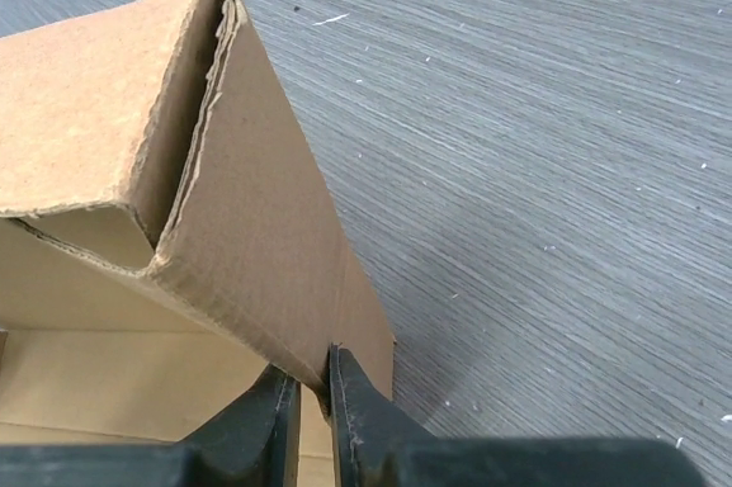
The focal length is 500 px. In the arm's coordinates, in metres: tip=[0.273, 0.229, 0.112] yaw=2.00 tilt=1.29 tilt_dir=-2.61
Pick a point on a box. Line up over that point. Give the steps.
Box: at (127, 207)
Where the gripper would land: (311, 354)
Error right in the picture ~ 0.007 m (measured parallel to the ground, though from here the point appears left of the landing spot)
Error up in the picture ~ -0.003 m
Picture right, in the arm's axes = (cos(yaw), sin(yaw)) = (cos(2.00), sin(2.00)) = (-0.416, 0.909)
Picture up, in the arm's axes = (-sin(yaw), cos(yaw)) = (-0.909, -0.416)
Move = error right * picture right + error up * picture up = 0.007 * (-0.416, 0.909) + (-0.003) * (-0.909, -0.416) = (0.000, 0.008) m
New position = tip + move = (0.273, 0.229) + (0.000, 0.008) = (0.273, 0.237) m
Distance to move = sqrt(0.000**2 + 0.008**2) = 0.008 m
Lined up before the move (within 0.02 m)? 0.008 < 0.02, so yes
